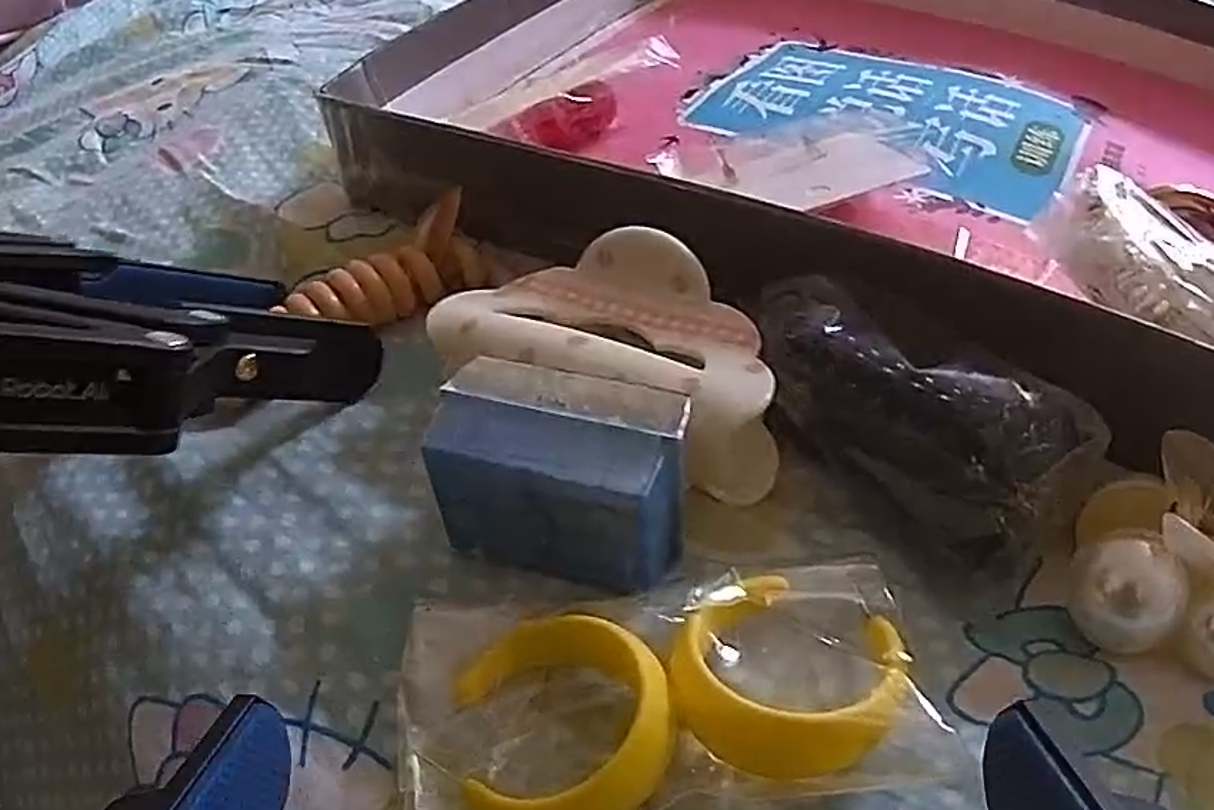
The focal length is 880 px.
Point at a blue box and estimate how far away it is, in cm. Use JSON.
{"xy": [553, 473], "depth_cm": 14.2}
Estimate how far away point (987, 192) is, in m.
0.232
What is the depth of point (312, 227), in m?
0.252
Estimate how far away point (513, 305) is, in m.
0.184
